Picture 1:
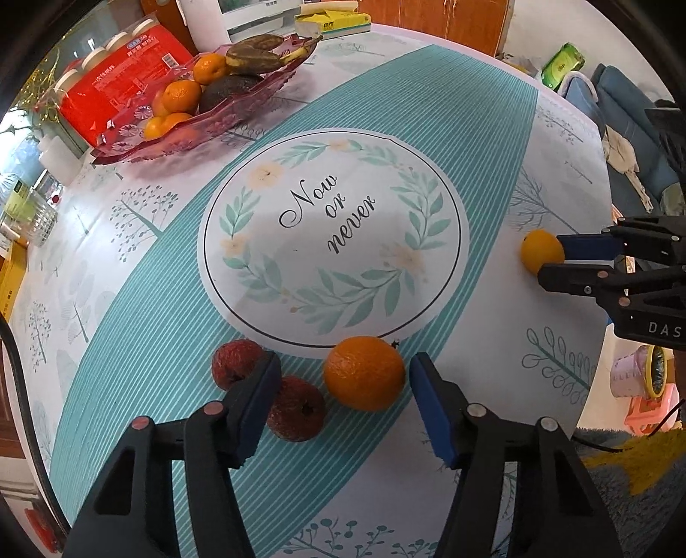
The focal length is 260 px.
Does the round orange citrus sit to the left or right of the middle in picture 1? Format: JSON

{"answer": "left"}

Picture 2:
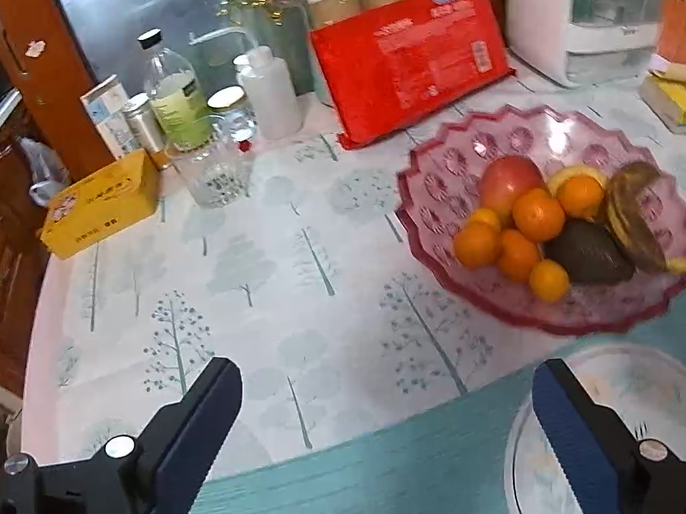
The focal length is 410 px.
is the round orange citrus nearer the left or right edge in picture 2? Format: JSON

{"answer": "right"}

